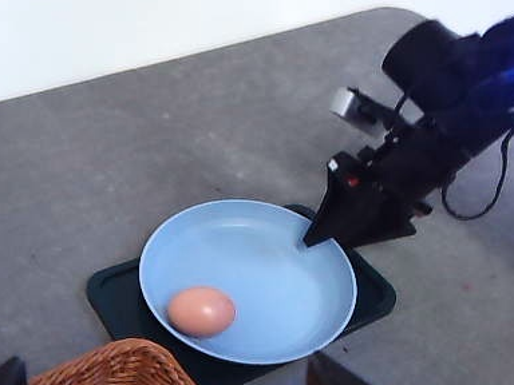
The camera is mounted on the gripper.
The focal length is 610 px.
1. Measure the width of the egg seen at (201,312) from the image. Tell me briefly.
About 2.3 inches across.
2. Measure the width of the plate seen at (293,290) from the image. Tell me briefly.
About 8.0 inches across.
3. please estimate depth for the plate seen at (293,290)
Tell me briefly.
The depth is 23.7 inches.
